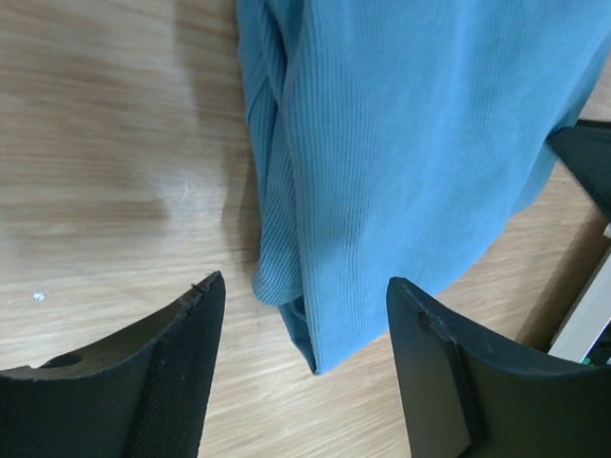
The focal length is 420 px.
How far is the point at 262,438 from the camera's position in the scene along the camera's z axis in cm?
28.0

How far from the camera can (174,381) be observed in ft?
0.299

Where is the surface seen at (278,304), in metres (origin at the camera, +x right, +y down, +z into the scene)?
(-0.012, 0.035, 0.190)

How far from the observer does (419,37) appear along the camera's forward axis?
13.6 cm

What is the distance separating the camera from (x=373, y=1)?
122mm

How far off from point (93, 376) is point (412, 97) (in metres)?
0.129

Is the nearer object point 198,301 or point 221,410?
point 198,301

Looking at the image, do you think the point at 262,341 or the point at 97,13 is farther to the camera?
the point at 262,341

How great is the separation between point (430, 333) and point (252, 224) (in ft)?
0.356

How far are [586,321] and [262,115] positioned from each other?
470 mm

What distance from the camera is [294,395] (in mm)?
276

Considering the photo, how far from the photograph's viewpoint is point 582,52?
0.175 m

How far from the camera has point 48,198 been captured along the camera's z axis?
133mm

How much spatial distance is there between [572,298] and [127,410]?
25.49 inches

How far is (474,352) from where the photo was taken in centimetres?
7.6

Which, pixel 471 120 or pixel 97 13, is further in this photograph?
pixel 471 120

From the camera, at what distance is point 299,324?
0.201m

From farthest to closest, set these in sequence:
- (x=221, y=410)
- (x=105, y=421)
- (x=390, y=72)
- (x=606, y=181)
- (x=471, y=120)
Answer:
(x=221, y=410), (x=606, y=181), (x=471, y=120), (x=390, y=72), (x=105, y=421)

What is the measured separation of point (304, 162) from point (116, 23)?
6.8 centimetres

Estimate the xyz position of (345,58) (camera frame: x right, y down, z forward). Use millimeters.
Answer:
(12, -51, 124)

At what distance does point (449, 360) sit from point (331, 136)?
0.081m

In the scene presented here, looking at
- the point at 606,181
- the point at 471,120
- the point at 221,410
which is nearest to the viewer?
the point at 471,120

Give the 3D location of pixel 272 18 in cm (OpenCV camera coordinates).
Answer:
(-1.0, -6.4, 12.6)
